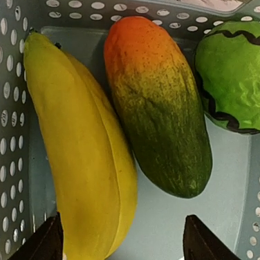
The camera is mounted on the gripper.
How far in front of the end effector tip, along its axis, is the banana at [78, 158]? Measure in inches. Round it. About 1in along the axis.
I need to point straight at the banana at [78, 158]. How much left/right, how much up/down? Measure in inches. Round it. 1in to the left and 1in up, then it's aligned.
